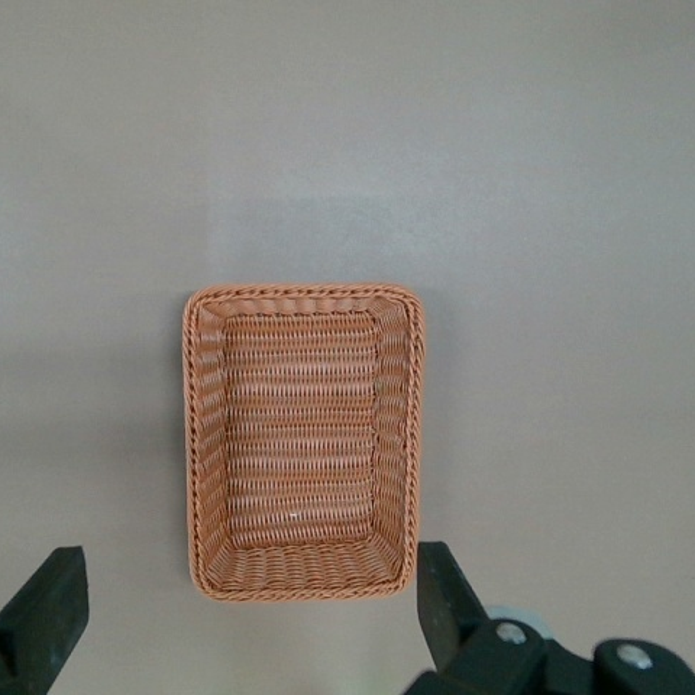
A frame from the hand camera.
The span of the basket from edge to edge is 241 millimetres.
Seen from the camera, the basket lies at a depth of 627 millimetres.
